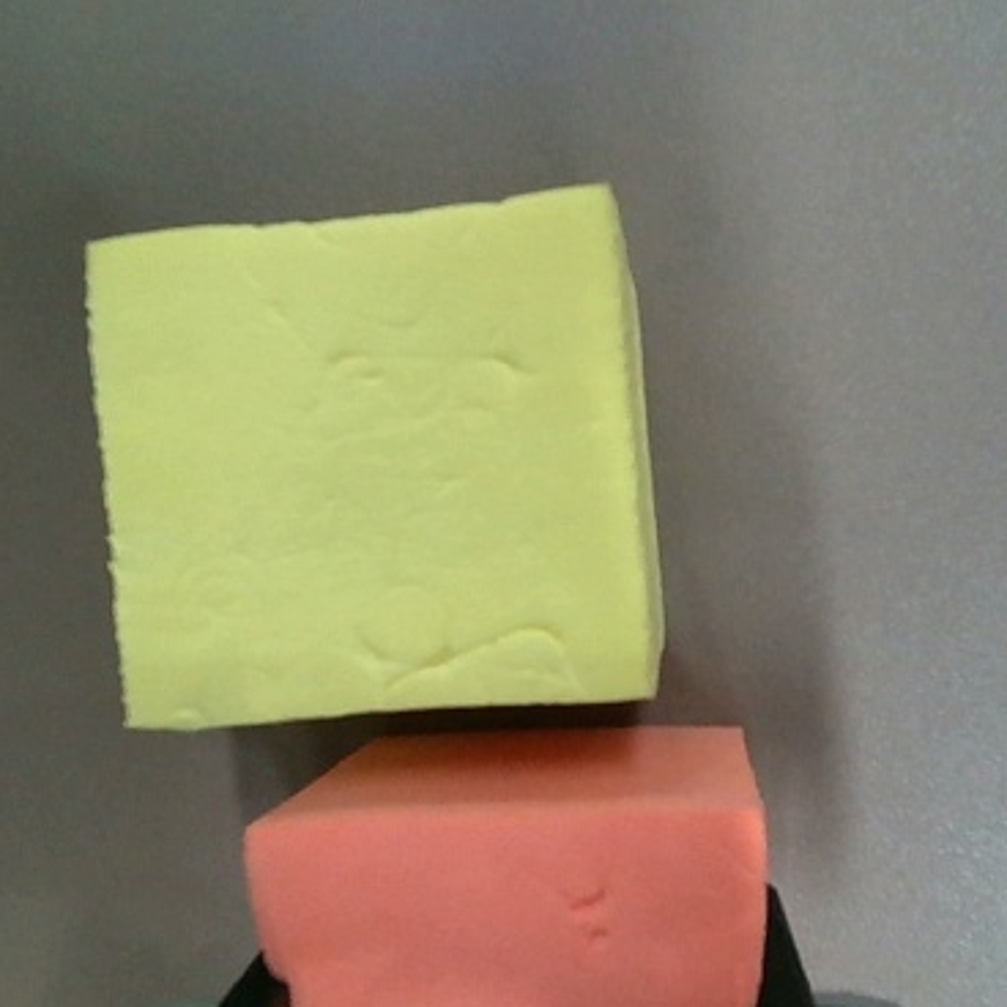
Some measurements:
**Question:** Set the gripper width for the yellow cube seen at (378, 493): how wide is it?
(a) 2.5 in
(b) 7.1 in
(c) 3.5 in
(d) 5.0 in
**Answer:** a

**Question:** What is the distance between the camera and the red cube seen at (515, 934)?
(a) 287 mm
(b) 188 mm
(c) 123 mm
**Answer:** c

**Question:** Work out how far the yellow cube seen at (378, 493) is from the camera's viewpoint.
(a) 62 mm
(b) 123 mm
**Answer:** b

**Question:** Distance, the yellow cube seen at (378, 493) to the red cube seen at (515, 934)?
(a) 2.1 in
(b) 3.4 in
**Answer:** a

